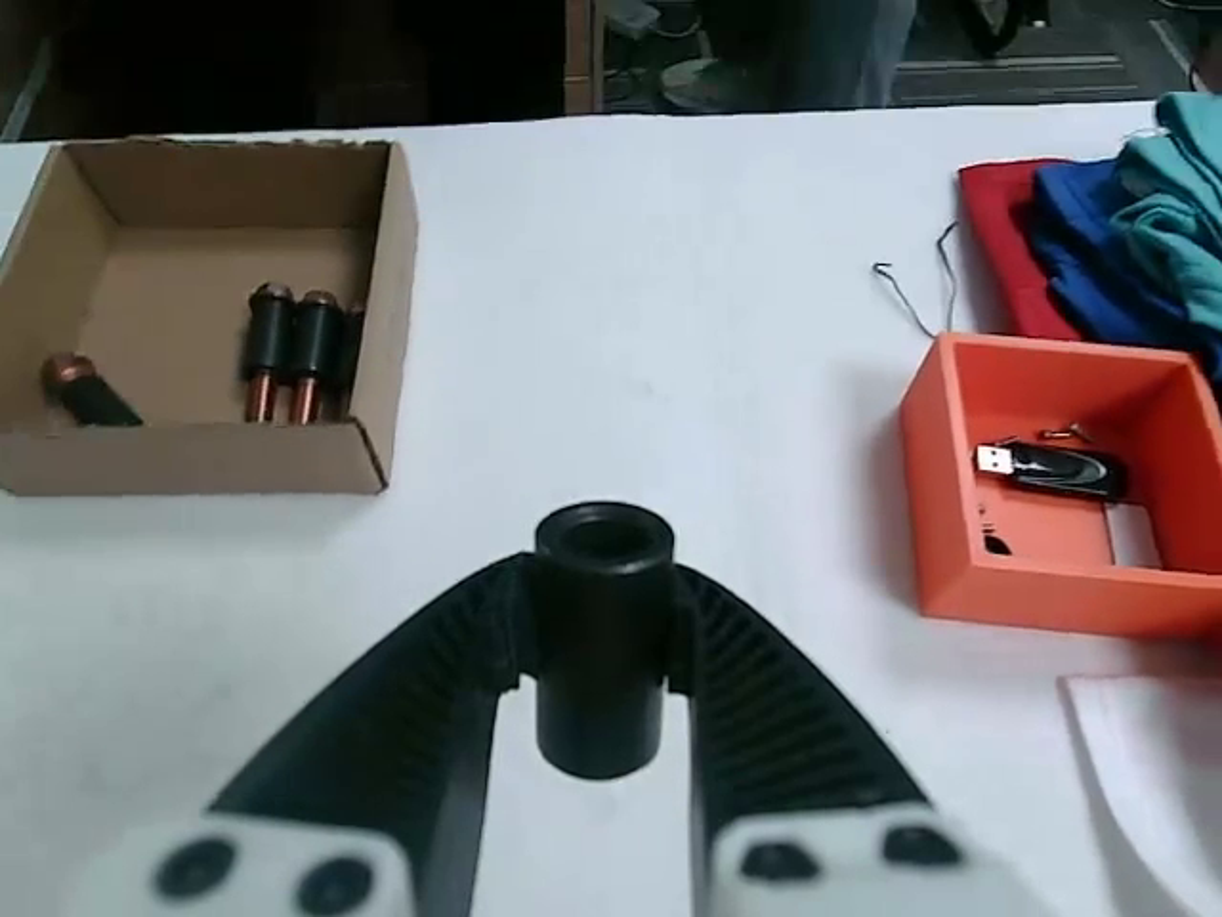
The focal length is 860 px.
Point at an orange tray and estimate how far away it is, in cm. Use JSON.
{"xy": [1068, 575], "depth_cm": 28.6}
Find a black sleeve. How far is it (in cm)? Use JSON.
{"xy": [600, 640], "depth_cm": 12.2}
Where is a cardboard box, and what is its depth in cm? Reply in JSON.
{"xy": [191, 459], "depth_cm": 32.0}
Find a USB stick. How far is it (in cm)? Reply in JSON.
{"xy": [1045, 467], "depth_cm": 34.9}
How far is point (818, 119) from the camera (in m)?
0.467
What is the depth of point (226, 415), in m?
0.360
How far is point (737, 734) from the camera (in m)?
0.095
